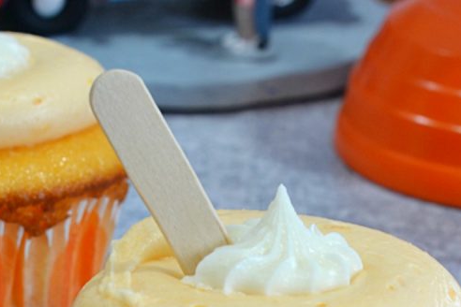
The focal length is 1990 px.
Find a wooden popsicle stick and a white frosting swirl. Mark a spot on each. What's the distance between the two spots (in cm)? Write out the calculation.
Wooden popsicle stick: at (157, 166), depth ≈ 37.5 cm
White frosting swirl: at (277, 256), depth ≈ 37.0 cm
Gap across the image ≈ 2.8 cm
Depth gap = 37.5 − 37.0 = 0.5 cm
Distance = √(gap across the image² + depth gap²) = √(2.8² + 0.5²) = 2.8 cm
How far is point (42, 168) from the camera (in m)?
0.443
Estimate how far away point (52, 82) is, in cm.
44.7
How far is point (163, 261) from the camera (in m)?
0.384
